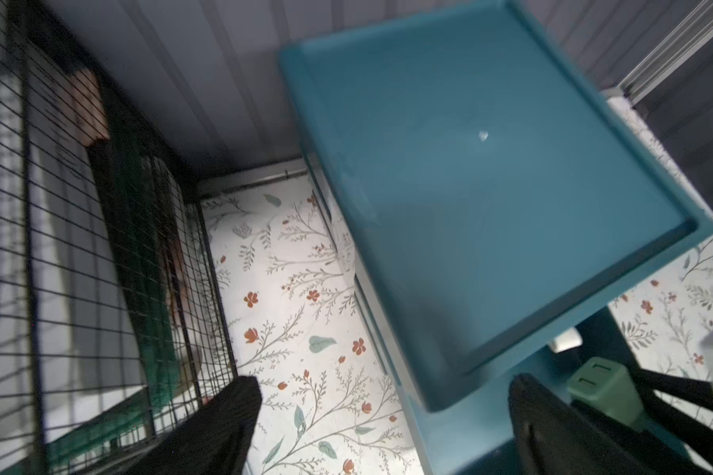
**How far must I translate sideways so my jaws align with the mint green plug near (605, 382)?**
15.6 cm right.

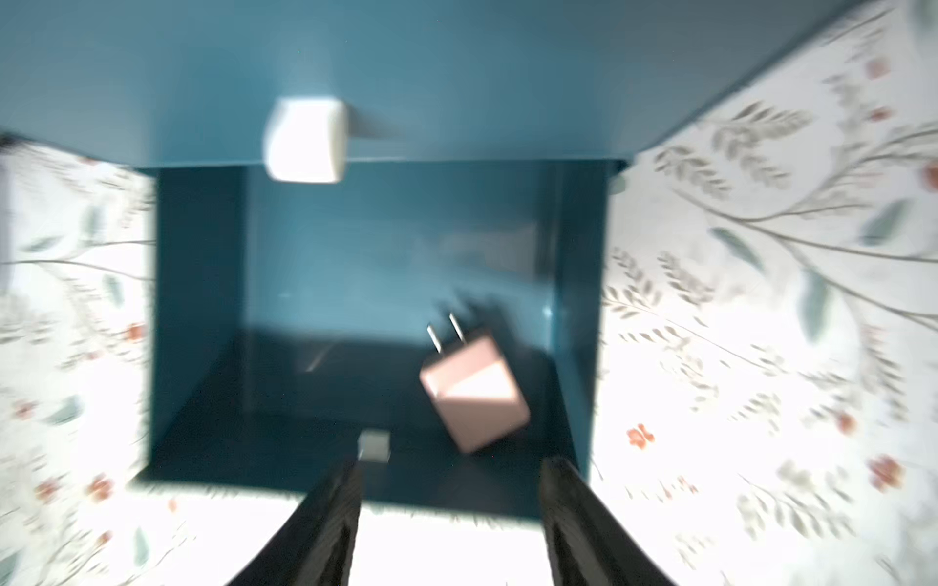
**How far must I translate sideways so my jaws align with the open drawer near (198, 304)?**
12.9 cm left.

